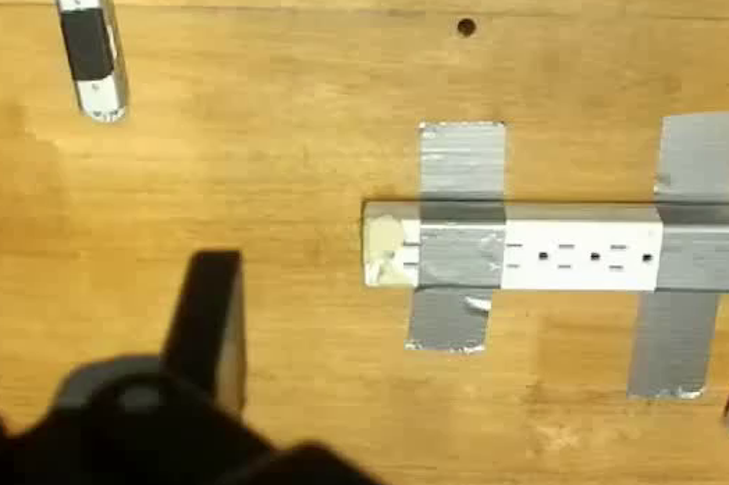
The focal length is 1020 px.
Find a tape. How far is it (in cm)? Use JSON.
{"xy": [461, 143], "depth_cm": 57.1}
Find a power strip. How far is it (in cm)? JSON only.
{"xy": [585, 248], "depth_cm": 56.7}
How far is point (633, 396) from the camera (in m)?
0.64
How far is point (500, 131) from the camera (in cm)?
56.6
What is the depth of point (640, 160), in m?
0.57
